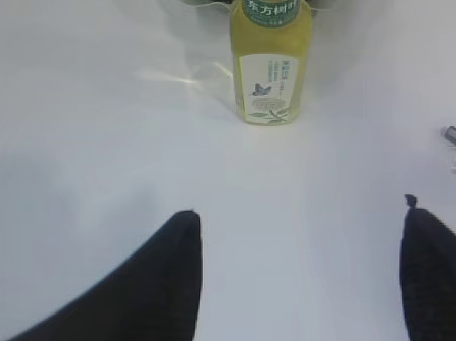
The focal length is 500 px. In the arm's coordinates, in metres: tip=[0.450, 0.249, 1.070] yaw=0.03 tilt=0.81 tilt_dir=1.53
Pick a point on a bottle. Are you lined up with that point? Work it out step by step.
Bottle: at (269, 13)
Going straight down, the gripper lands at: (262, 319)
Gap right in the picture ≈ -0.008 m
Gap up in the picture ≈ 0.178 m
Picture right, in the arm's axes = (cos(yaw), sin(yaw)) = (cos(0.03), sin(0.03)) = (1.000, 0.030)
Picture up, in the arm's axes = (-sin(yaw), cos(yaw)) = (-0.030, 1.000)
Move = gap right * picture right + gap up * picture up = -0.008 * (1.000, 0.030) + 0.178 * (-0.030, 1.000) = (-0.013, 0.178) m
New position = tip + move = (0.450, 0.249) + (-0.013, 0.178) = (0.437, 0.427) m
Distance to move = sqrt((-0.013)^2 + 0.178^2) = 0.178 m
Lined up (within 0.02 m)? 0.178 >= 0.02, so no
